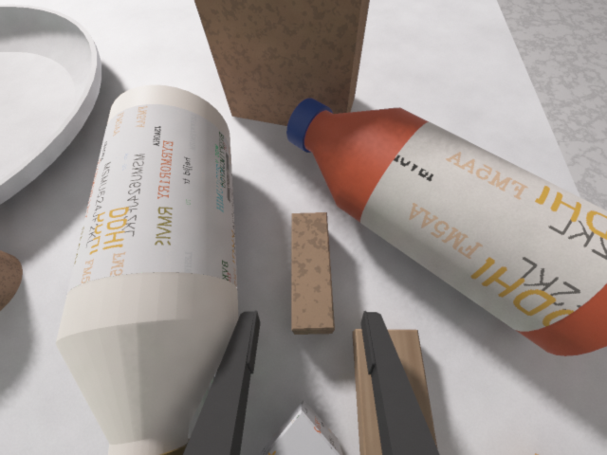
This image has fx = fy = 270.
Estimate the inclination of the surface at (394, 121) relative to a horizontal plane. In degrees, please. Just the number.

3

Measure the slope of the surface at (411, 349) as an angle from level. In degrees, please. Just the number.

0

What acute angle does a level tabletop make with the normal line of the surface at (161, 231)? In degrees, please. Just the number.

67

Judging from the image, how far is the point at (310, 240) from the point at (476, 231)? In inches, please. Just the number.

3.0

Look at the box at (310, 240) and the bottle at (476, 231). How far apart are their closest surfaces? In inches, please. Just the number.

0.3

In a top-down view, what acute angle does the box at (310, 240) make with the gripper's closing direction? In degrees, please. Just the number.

89

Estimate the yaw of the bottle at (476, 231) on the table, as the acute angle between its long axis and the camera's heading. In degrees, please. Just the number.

45

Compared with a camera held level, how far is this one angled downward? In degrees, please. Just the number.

63

